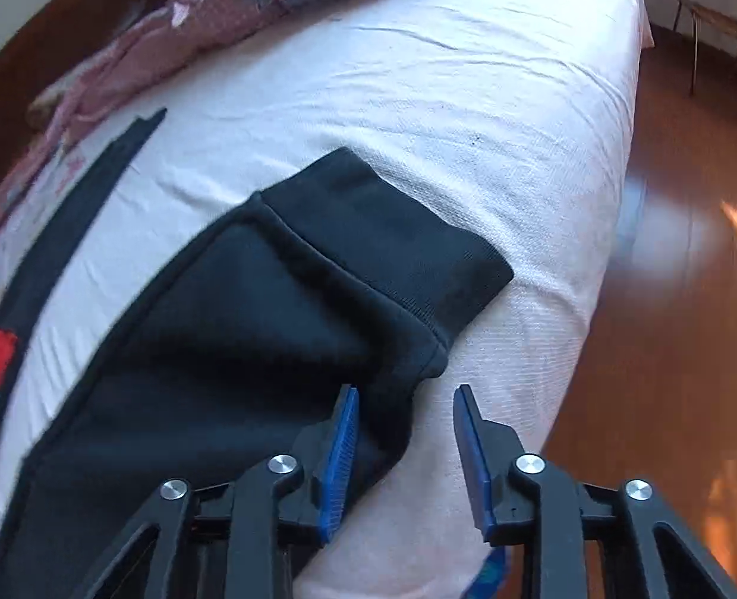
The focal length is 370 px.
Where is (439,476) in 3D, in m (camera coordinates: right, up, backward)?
(0.024, -0.062, -0.117)

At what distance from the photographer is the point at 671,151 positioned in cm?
64.2

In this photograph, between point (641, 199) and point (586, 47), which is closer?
point (586, 47)

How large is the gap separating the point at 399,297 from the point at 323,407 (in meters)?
0.049

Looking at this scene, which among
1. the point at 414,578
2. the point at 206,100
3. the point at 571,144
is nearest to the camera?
the point at 414,578

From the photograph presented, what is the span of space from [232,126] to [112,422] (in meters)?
0.222

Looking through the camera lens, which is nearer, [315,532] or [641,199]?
[315,532]

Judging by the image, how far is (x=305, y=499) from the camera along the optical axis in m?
0.071

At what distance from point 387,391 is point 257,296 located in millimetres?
67

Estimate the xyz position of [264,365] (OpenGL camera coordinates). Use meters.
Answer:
(-0.040, -0.025, -0.135)

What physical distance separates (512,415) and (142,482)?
0.164 meters

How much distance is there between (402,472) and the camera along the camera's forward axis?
11.7cm

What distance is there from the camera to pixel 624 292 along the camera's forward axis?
564mm

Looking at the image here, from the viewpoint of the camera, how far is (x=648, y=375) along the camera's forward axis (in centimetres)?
48.8

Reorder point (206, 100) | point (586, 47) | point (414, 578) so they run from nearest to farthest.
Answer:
point (414, 578), point (586, 47), point (206, 100)

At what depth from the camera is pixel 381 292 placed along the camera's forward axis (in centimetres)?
13.1

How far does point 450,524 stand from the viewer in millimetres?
115

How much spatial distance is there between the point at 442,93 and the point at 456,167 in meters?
0.067

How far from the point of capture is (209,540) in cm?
6.6

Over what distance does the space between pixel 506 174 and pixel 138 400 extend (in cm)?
20.6

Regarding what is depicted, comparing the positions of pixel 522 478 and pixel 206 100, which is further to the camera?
pixel 206 100

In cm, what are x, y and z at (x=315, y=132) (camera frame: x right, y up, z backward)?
(-3.4, 10.0, -20.4)

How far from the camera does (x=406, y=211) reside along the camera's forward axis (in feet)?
0.497
